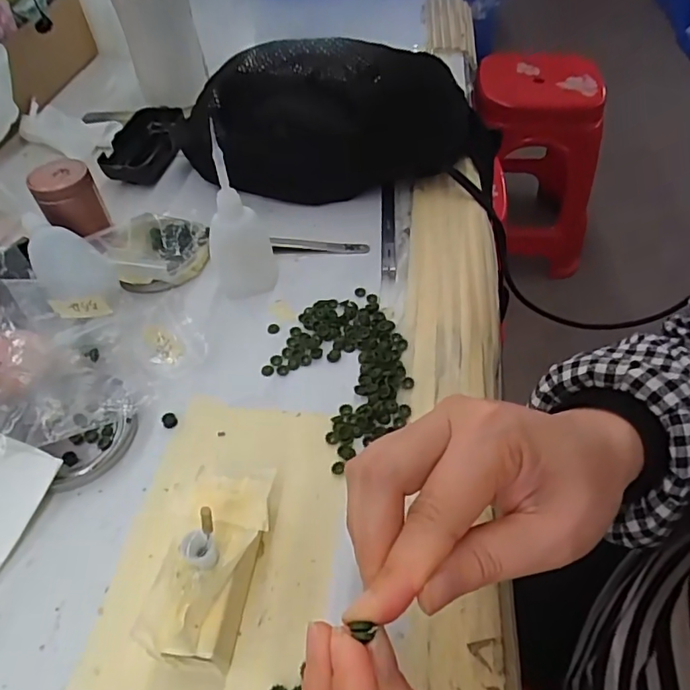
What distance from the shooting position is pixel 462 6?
0.76 metres

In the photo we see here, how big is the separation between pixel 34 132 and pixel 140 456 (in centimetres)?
43.4

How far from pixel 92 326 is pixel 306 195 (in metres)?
0.21

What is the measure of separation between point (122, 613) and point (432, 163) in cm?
39.9

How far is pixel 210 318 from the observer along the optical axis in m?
0.37

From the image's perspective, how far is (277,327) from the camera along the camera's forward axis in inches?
14.63

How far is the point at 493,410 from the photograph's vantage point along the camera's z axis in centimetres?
19.1

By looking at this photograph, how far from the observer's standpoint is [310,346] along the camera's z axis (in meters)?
0.35

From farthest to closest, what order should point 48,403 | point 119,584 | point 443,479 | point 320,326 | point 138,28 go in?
1. point 138,28
2. point 320,326
3. point 48,403
4. point 119,584
5. point 443,479

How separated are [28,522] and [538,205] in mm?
1740

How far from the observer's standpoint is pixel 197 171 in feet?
1.57

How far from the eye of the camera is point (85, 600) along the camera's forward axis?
26.2 centimetres

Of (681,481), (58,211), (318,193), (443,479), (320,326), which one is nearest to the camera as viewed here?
(443,479)

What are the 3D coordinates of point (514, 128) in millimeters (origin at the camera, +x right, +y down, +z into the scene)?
(395, -505, 1222)

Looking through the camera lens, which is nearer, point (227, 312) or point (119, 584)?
point (119, 584)

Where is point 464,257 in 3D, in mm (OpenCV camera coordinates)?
(93, -68, 408)

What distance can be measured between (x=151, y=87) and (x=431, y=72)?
33.2cm

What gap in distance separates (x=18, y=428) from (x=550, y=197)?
5.670 ft

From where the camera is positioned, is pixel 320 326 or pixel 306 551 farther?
pixel 320 326

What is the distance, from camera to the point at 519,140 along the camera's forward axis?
124.9 centimetres

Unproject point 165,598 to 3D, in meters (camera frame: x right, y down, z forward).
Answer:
(-0.078, 0.111, 0.227)

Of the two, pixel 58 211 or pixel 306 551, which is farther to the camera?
pixel 58 211

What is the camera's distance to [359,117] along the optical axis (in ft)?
1.37
